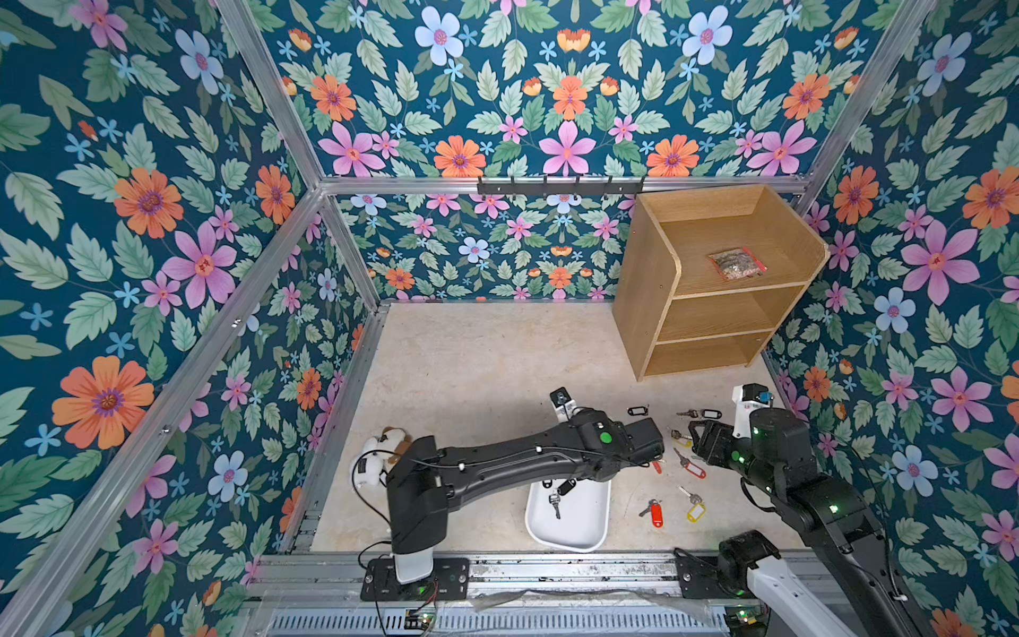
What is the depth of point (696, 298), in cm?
79.9
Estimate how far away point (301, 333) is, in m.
0.929
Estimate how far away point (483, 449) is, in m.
0.470
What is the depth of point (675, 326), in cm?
93.5
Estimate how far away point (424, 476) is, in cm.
49.3
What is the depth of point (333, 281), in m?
1.063
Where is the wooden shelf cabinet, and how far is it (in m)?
(699, 283), 0.818 m
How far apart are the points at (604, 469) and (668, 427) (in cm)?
50.6
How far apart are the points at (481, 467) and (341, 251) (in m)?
0.886
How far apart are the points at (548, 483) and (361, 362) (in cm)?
64.3
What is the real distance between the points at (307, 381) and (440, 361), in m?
0.324
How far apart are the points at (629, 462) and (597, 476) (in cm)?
6.9
